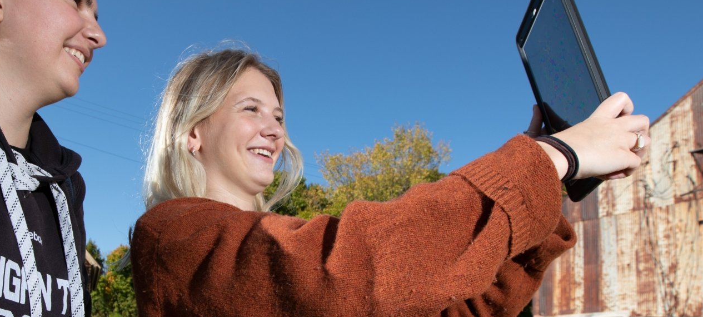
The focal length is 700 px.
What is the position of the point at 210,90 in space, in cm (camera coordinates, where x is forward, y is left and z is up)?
(230, 47, 23)

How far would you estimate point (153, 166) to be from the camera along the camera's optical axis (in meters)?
2.33

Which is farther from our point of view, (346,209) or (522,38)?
(522,38)

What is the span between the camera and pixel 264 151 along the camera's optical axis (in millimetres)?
2311

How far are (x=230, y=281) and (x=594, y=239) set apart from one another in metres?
20.8

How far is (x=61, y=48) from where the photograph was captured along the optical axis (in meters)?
1.95

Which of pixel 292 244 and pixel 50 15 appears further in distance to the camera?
pixel 50 15

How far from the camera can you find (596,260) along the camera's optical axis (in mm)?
20896

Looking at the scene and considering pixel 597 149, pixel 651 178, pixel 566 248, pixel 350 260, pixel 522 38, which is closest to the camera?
pixel 350 260

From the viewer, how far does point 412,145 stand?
4401cm

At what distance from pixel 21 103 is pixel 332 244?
3.71 feet

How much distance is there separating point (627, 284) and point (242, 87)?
19.5m

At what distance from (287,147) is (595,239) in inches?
774

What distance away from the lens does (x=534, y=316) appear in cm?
2268

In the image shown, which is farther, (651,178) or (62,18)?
(651,178)

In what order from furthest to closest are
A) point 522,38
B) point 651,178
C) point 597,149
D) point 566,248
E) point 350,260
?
1. point 651,178
2. point 566,248
3. point 522,38
4. point 597,149
5. point 350,260

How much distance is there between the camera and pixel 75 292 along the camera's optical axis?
1.94m

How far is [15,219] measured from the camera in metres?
1.72

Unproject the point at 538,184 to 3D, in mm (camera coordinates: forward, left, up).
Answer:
(1443, -356, -49)

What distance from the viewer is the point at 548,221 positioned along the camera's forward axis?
1455 mm

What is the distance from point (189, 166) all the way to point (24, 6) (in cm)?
71

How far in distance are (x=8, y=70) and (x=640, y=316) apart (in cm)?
1995

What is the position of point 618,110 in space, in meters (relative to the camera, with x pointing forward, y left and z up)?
(1.72, -0.60, 0.11)
